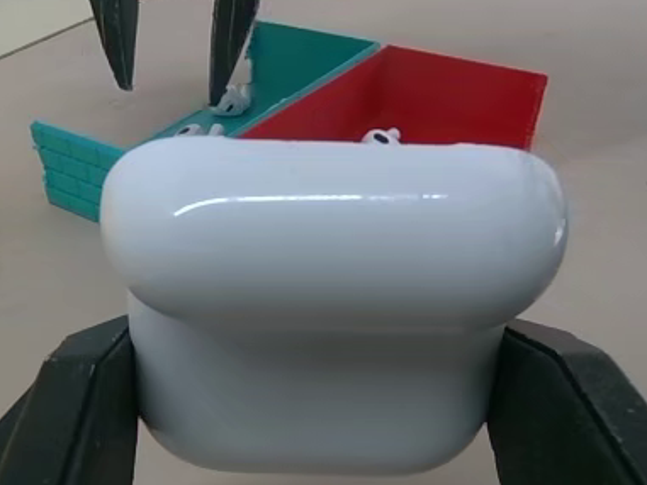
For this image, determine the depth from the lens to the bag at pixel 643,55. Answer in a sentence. I can't see the bag here.
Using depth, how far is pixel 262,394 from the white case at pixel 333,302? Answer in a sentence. The real-world distance between pixel 262,394 and the white case at pixel 333,302 is approximately 0.020 m.
